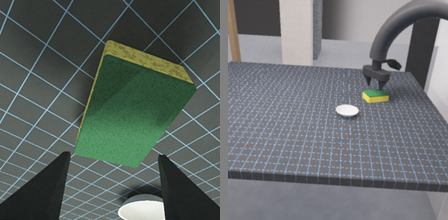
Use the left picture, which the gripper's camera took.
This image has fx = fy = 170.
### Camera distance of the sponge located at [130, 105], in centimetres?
11.8 centimetres.

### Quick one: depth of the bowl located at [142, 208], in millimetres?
289 millimetres.

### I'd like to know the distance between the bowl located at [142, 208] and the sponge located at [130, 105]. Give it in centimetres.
24.4 centimetres.

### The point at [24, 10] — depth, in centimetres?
11.4 centimetres.

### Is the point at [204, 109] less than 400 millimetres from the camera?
Yep.

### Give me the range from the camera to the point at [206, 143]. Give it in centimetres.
18.7 centimetres.

